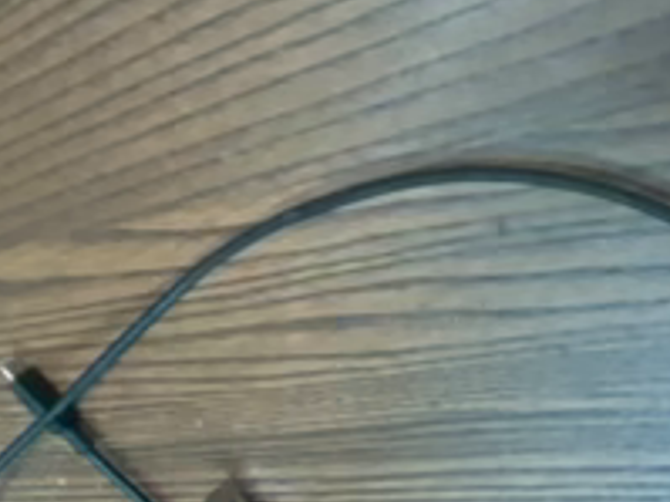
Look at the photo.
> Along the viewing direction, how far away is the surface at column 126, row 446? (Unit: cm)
Approx. 35.7 cm
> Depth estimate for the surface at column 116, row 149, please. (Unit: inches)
Approx. 12.8 in
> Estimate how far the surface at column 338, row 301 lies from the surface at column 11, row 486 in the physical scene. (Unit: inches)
Approx. 6.0 in
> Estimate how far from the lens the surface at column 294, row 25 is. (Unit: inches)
Approx. 11.6 in
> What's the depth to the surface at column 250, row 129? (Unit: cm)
Approx. 30.7 cm
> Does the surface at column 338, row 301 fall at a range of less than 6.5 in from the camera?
No
